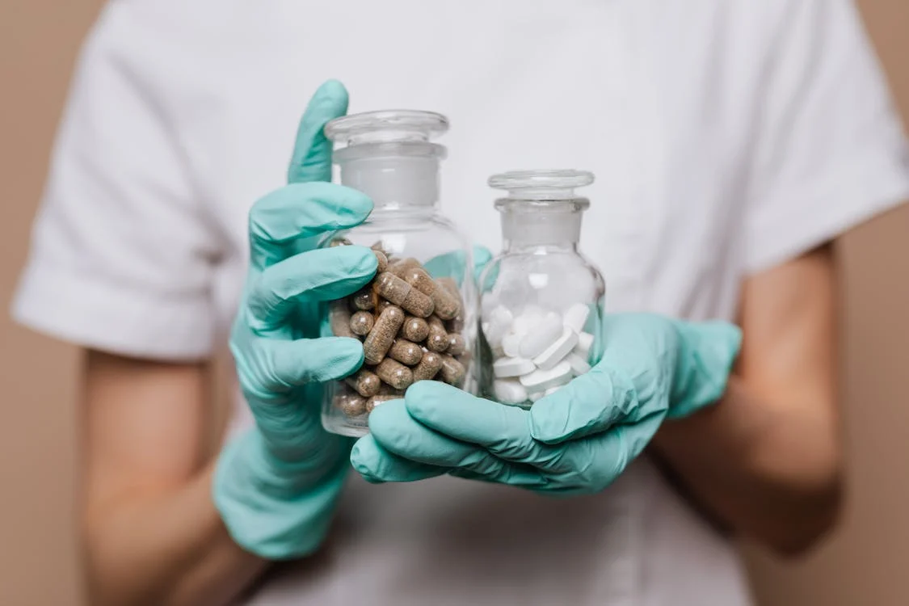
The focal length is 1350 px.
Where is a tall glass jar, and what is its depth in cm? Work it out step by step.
Location: (406, 274)
Opposite edges: (398, 110), (401, 396)
Span in pixels = √((401 - 398)² + (396 - 110)²) = 286 px
Actual span ≈ 11.2 cm
Distance = focal length × actual span / span in pixels = 1350 × 11.2 / 286 = 52.9 cm
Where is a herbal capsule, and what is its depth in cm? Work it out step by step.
Location: (404, 294)
Opposite edges: (376, 278), (431, 313)
Span in pixels = √((431 - 376)² + (313 - 278)²) = 65 px
Actual span ≈ 2.4 cm
Distance = focal length × actual span / span in pixels = 1350 × 2.4 / 65 = 49.8 cm
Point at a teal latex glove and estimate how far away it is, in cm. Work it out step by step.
Location: (292, 351)
Opposite edges: (271, 557), (329, 82)
Span in pixels = √((329 - 271)² + (557 - 82)²) = 479 px
Actual span ≈ 20.1 cm
Distance = focal length × actual span / span in pixels = 1350 × 20.1 / 479 = 56.6 cm
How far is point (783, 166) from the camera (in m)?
0.682
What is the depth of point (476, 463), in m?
0.530
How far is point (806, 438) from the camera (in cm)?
67.8
